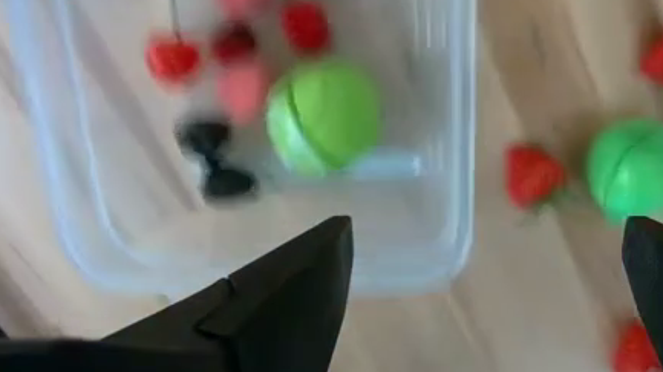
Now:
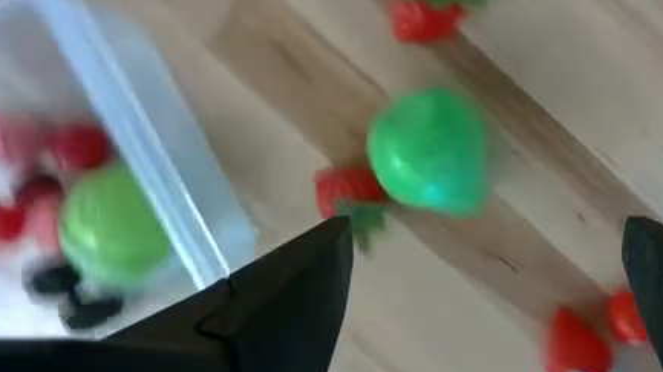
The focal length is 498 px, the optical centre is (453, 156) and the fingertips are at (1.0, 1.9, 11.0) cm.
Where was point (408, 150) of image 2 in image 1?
[642, 169]
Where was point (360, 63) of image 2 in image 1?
[593, 70]
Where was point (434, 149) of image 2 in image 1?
[659, 176]
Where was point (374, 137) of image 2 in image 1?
[611, 145]
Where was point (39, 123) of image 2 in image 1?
out of view
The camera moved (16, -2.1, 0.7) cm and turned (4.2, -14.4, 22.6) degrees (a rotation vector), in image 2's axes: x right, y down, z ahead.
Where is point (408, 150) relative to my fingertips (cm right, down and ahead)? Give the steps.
Same point in image 1: (642, 169)
Lens distortion: small
Without the rotation = (642, 169) rotated by (-4.2, 14.4, -22.6) degrees = (796, 98)
Shift in x = 796 - 408 = 388 px
Pixels from centre = 796 - 453 = 343 px
Depth = (focal length × move right - pixels from centre × move ahead) / shift = (498 × 16 - 343 × 0.7) / 388 = (7968 - 240.1) / 388 = 7727.9 / 388 = 19.9 cm
Right of the camera = (x - centre x) × depth / focal length = (408 - 453) × 19.9 / 498 = -1.8 cm
Down from the camera = (y - centre y) × depth / focal length = (150 - 156) × 19.9 / 498 = -0.2 cm
Offset = (right, down, depth) - fingertips = (-1.8, -0.2, 19.9) - (1.0, 1.9, 11.0) = (-2.8, -2.1, 8.9) cm
Between the fingers? no
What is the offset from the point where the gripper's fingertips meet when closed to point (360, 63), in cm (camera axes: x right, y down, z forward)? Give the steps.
Same point in image 1: (593, 70)
Lens distortion: small
Without the rotation = (593, 70) rotated by (-4.2, 14.4, -22.6) degrees = (692, 23)
Shift in x = 692 - 360 = 332 px
Pixels from centre = 692 - 453 = 239 px
Depth = (focal length × move right - pixels from centre × move ahead) / shift = (498 × 16 - 239 × 0.7) / 332 = (7968 - 167.3) / 332 = 7800.7 / 332 = 23.5 cm
Right of the camera = (x - centre x) × depth / focal length = (360 - 453) × 23.5 / 498 = -4.4 cm
Down from the camera = (y - centre y) × depth / focal length = (63 - 156) × 23.5 / 498 = -4.4 cm
Offset = (right, down, depth) - fingertips = (-4.4, -4.4, 23.5) - (1.0, 1.9, 11.0) = (-5.4, -6.3, 12.5) cm
Between the fingers? no
